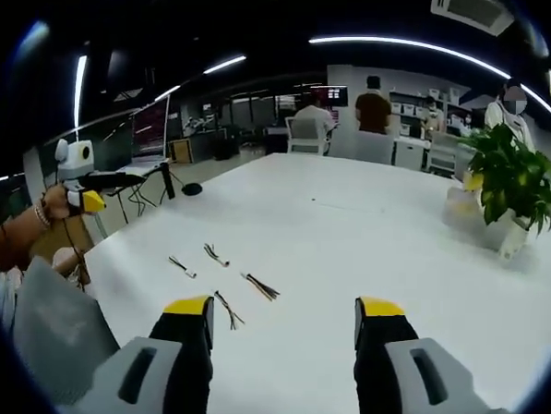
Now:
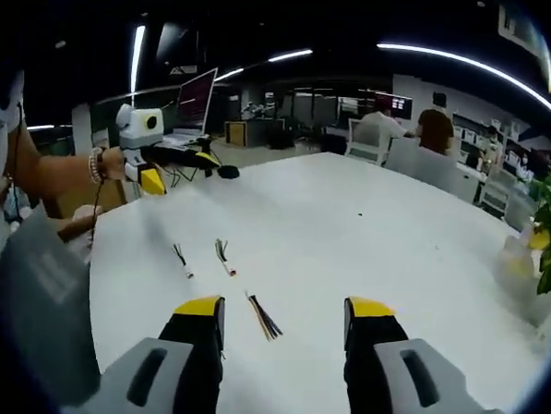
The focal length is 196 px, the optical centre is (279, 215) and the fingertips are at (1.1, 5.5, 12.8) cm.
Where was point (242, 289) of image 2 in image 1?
[238, 273]
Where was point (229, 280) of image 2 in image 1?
[225, 270]
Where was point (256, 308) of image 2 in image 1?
[254, 282]
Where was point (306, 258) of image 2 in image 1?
[281, 240]
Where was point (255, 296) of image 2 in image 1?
[250, 274]
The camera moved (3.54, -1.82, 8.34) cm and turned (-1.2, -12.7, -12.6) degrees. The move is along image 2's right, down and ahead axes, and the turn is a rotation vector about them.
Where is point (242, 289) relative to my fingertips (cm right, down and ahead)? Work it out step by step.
Same point in image 1: (238, 273)
Lens distortion: small
Corrected for the turn = (238, 273) rotated by (1.2, 12.7, 12.6) degrees = (271, 262)
Shift in x = 271 - 242 = 29 px
Pixels from centre = 271 - 279 = -8 px
Depth = (focal length * move right - pixels from centre * move ahead) / shift = (196 * 3.54 - (-8) * 8.34) / 29 = (693.84 - (-66.72)) / 29 = 760.56 / 29 = 26.2 cm
Right of the camera ~ -5.3 cm
Down from the camera ~ 10.6 cm
From the fingertips = (right, down, depth) - fingertips = (-5.3, 10.6, 26.2) - (1.1, 5.5, 12.8) = (-6.4, 5.1, 13.4) cm
Between the fingers? no
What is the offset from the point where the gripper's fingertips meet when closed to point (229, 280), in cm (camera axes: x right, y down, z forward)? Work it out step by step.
Same point in image 1: (225, 270)
Lens distortion: small
Corrected for the turn = (225, 270) rotated by (1.2, 12.7, 12.6) degrees = (260, 256)
Shift in x = 260 - 229 = 31 px
Pixels from centre = 260 - 279 = -19 px
Depth = (focal length * move right - pixels from centre * move ahead) / shift = (196 * 3.54 - (-19) * 8.34) / 31 = (693.84 - (-158.46)) / 31 = 852.3 / 31 = 27.5 cm
Right of the camera ~ -7.5 cm
Down from the camera ~ 9.7 cm
From the fingertips = (right, down, depth) - fingertips = (-7.5, 9.7, 27.5) - (1.1, 5.5, 12.8) = (-8.6, 4.2, 14.7) cm
Between the fingers? no
